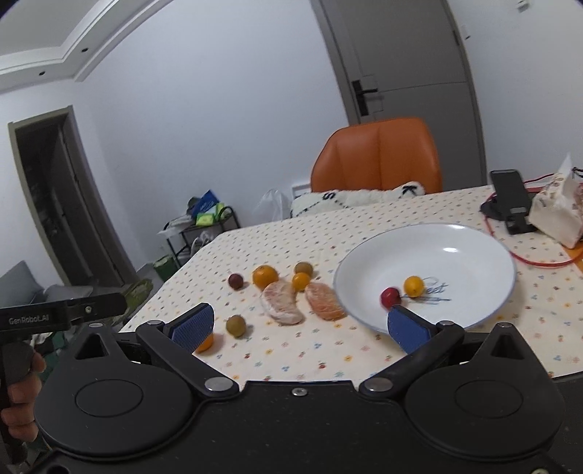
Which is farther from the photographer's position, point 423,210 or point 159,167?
point 159,167

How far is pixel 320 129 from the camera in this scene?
1.691m

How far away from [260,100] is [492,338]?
6.295 feet

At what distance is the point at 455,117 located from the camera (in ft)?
4.623

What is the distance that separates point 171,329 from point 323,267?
1.095 feet

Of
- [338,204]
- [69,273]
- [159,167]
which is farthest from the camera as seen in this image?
[69,273]

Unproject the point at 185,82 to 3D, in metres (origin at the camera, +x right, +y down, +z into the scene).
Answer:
(-0.876, -1.221, 1.702)

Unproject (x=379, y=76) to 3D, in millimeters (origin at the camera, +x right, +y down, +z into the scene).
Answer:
(495, -1029, 1423)

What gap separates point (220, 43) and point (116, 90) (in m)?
1.180

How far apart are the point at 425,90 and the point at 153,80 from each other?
2.067 m

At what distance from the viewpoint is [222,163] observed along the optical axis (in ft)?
6.414

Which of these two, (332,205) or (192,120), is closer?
(332,205)

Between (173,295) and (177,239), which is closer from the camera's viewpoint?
(173,295)

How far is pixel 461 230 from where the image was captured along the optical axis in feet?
1.046

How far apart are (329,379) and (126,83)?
2704 millimetres

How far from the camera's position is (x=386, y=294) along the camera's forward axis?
27.5cm

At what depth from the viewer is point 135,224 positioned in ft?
8.103

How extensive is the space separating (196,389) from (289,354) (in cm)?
23.4

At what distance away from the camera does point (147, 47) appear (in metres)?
1.592

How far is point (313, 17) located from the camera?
1.325 meters

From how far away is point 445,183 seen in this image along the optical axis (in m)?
1.633

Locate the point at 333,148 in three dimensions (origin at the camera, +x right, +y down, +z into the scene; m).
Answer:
(0.123, -0.335, 0.939)

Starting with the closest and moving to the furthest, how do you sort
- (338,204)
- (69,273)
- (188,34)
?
(338,204), (188,34), (69,273)
